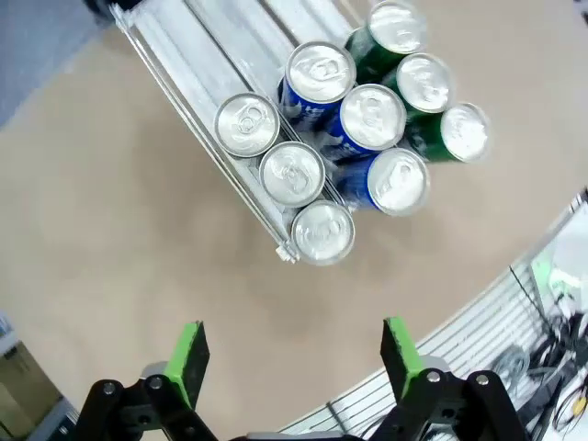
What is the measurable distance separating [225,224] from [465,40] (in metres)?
0.416

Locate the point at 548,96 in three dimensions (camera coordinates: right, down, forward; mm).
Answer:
(419, -207, 402)

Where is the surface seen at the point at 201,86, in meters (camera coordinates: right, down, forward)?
(-0.109, -0.158, 0.352)

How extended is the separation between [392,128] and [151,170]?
27.6 cm

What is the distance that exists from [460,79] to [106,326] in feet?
1.939

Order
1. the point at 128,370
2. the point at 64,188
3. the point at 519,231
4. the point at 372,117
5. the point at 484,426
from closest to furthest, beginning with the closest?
the point at 484,426, the point at 372,117, the point at 64,188, the point at 128,370, the point at 519,231

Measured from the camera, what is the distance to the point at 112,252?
1.223 feet

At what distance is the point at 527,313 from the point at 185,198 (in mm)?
735

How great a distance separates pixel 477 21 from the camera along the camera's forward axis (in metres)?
0.373

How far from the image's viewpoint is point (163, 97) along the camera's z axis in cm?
35.3

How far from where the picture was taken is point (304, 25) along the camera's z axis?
352mm

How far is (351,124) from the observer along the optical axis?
24.0 cm

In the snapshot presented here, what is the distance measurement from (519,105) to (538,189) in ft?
0.445

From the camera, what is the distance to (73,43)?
1.072ft

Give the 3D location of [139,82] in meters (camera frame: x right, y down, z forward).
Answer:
(-0.191, -0.171, 0.347)

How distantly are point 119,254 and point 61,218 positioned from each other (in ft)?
0.330

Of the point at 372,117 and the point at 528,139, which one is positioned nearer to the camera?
the point at 372,117

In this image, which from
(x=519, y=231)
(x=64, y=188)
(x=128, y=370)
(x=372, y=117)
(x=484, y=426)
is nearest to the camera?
(x=484, y=426)

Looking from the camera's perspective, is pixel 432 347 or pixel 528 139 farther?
pixel 432 347

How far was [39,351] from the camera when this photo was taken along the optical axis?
37.7cm

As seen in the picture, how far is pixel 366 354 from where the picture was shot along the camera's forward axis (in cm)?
42.4

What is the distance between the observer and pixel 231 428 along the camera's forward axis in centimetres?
42.1
